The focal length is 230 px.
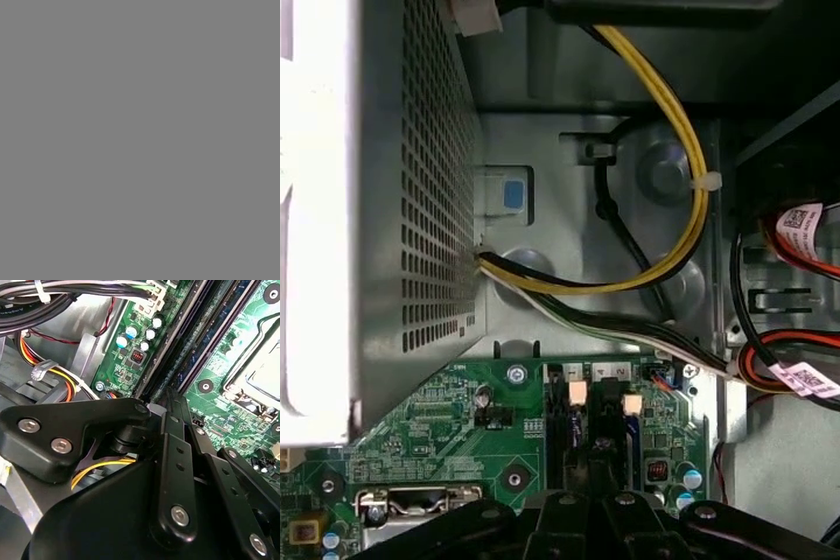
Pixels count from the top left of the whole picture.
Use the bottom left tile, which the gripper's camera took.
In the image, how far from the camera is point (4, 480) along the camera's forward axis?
7.7 cm

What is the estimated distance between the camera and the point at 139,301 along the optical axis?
0.412 ft

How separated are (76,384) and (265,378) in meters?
0.141

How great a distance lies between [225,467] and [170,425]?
1.28 inches

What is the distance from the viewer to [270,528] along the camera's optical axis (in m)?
0.088

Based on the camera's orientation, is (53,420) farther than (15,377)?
No

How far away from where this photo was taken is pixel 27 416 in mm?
77

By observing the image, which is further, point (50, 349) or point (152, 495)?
point (50, 349)

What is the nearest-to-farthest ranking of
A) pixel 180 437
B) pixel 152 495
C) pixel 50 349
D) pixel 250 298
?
pixel 152 495
pixel 180 437
pixel 250 298
pixel 50 349

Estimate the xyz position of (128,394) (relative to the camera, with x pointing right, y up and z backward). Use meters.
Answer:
(-0.010, 0.022, -0.193)

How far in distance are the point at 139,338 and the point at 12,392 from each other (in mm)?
87

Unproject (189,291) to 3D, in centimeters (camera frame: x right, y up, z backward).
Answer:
(3.2, 8.3, -14.6)

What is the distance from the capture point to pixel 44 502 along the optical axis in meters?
0.066

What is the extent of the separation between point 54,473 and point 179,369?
5.03 inches

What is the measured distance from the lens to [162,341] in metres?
0.155

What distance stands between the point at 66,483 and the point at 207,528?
0.153 ft

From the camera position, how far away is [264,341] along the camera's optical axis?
0.153 meters

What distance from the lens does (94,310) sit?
177 millimetres

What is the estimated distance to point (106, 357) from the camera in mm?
180

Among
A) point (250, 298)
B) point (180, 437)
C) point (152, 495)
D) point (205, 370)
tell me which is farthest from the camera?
point (205, 370)

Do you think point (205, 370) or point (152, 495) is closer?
point (152, 495)

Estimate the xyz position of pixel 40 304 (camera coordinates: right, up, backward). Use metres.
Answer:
(-0.049, 0.057, -0.117)
